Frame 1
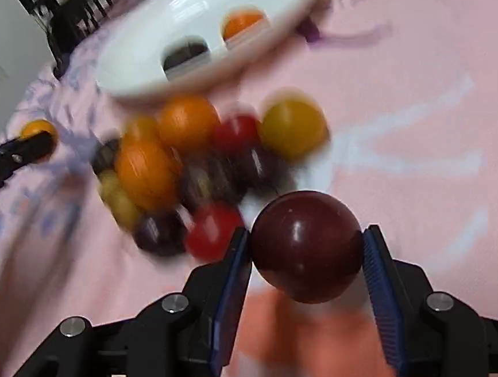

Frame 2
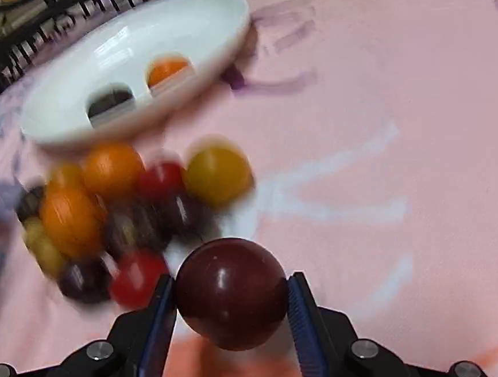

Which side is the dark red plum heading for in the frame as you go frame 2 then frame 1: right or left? Right
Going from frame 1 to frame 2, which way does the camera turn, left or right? Right
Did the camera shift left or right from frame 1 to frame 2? Right
